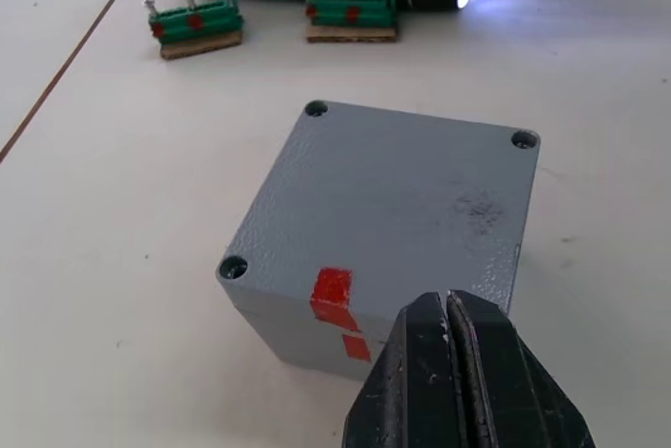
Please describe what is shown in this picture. The picture shows a grey box with red marks on a pale surface, with black gripper jaws in front of it and green objects with red marks near the top edge.
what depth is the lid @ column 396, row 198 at 14.0 centimetres.
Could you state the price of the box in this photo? The price of the box cannot be determined from the photo.
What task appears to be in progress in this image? A gripper appears to be approaching or positioned to grasp an object on a pale surface.
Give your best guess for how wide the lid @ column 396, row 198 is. 7.5 centimetres.
